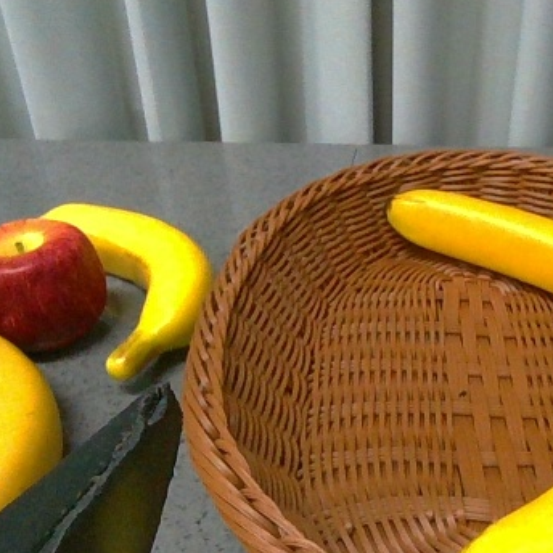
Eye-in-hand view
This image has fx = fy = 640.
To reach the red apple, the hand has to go left.
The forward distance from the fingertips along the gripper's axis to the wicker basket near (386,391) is 7 in.
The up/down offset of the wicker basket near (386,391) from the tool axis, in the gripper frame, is 6 in down.
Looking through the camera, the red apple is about 13 in away.
